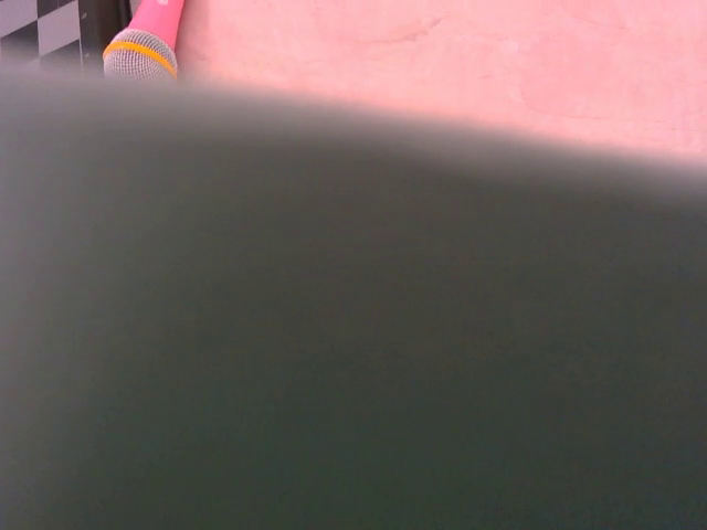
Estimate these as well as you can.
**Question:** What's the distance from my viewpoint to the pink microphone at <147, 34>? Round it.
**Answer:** Looks like 32 cm.

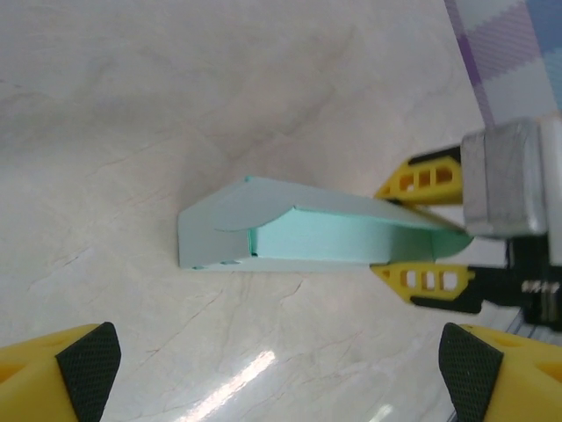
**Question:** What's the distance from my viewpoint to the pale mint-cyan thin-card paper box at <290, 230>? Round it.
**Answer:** Looks like 17 cm.

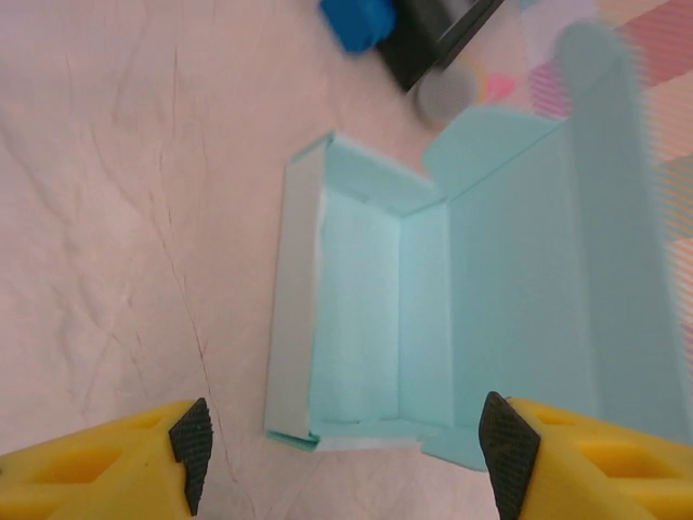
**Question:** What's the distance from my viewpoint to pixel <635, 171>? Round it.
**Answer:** Looks like 16 cm.

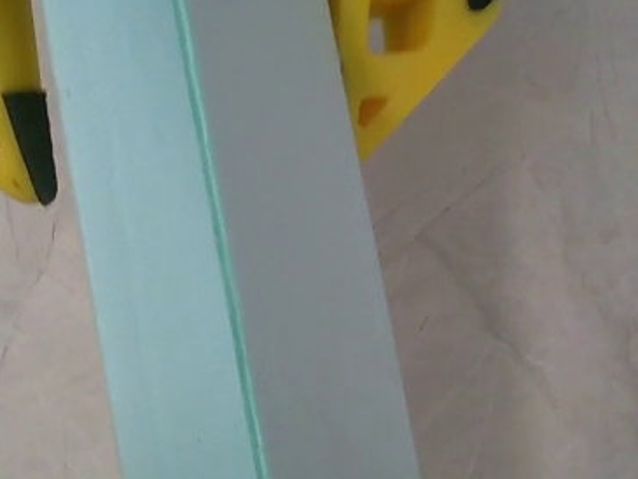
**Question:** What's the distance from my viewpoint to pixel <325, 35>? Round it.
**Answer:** Looks like 10 cm.

